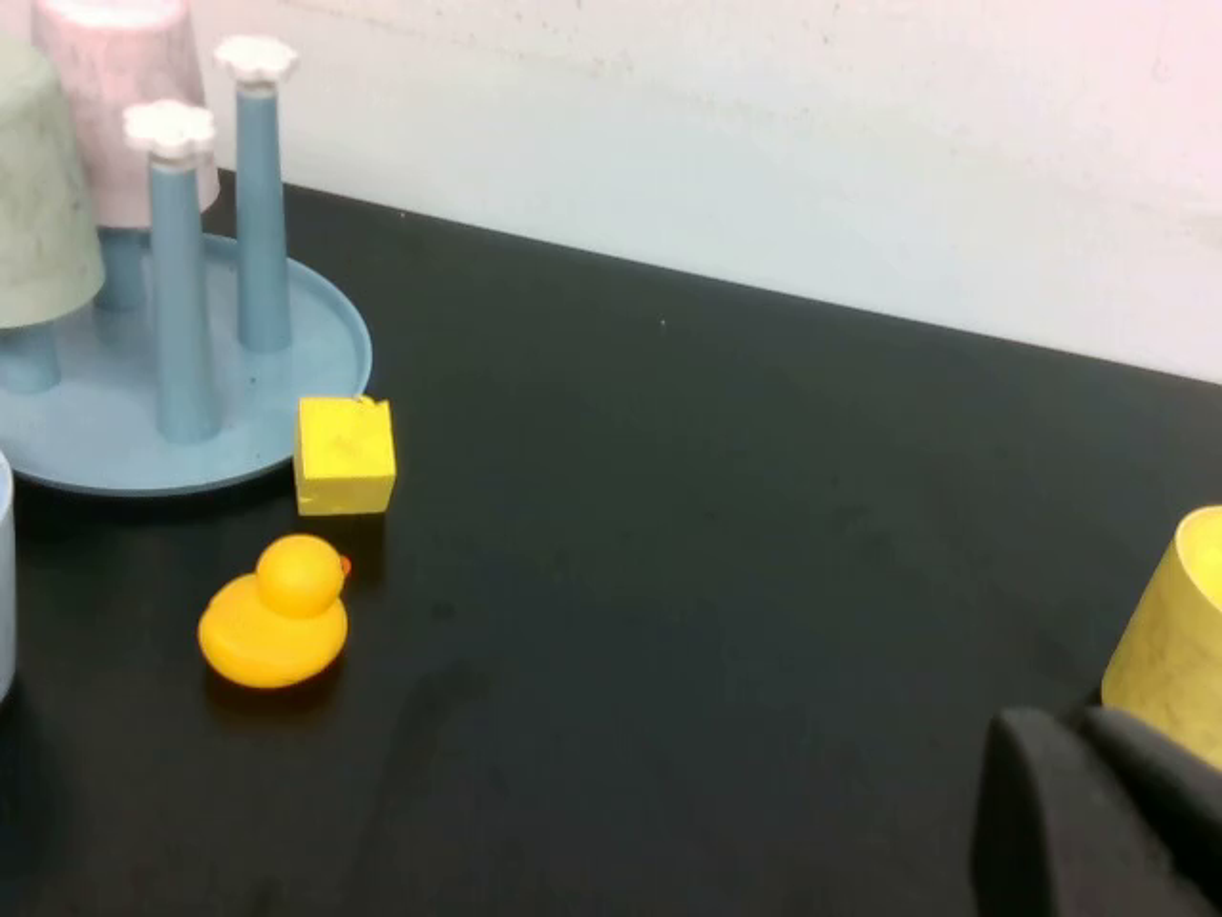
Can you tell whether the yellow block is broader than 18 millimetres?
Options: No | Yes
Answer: Yes
